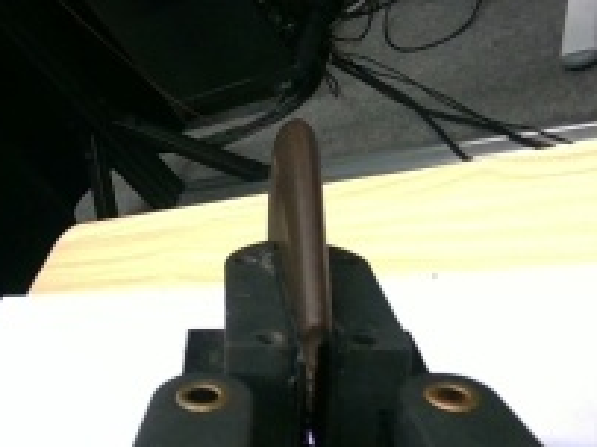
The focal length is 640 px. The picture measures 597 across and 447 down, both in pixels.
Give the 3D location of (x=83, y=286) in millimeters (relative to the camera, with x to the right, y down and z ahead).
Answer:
(-186, 55, 538)

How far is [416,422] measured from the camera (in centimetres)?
7.0

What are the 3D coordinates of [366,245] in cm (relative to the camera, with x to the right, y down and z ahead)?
(4.2, 1.4, 41.3)

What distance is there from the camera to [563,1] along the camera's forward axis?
1.487 metres

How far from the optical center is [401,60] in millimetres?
1640

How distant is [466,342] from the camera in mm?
312

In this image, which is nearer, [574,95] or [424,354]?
[424,354]

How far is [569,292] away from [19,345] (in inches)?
15.79

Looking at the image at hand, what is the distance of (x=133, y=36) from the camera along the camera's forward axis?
1.545 m

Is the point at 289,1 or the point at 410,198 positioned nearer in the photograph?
the point at 410,198

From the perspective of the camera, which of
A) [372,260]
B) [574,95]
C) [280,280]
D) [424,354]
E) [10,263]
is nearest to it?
[280,280]

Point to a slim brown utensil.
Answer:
(298, 239)

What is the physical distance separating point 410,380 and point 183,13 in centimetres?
158.0

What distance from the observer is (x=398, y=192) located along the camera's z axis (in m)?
0.430

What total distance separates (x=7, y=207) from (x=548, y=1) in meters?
1.307

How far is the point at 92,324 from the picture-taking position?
0.463m

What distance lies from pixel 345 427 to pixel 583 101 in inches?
52.57

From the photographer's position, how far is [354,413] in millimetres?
82
